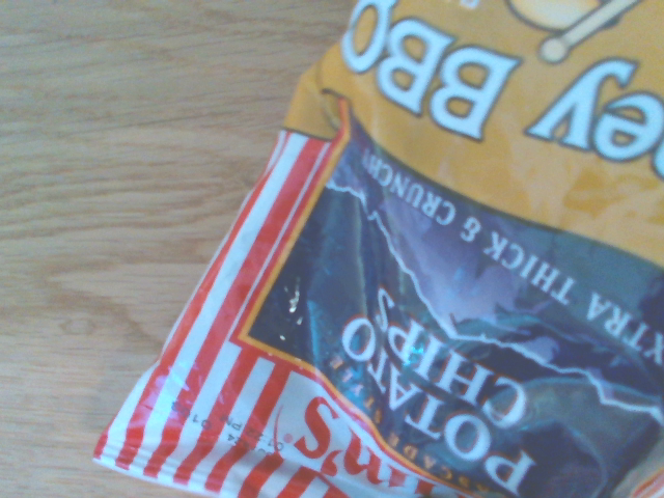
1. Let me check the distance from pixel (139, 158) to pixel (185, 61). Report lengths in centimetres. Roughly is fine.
I'd say 3 centimetres.
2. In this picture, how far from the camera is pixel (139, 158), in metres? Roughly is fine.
It's 0.17 metres away.
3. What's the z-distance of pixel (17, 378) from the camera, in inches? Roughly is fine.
That's 6 inches.
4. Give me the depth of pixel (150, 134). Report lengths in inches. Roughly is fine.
Its depth is about 7 inches.
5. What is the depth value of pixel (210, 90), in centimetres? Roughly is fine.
The camera is 17 centimetres from pixel (210, 90).
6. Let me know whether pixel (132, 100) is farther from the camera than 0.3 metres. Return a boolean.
false
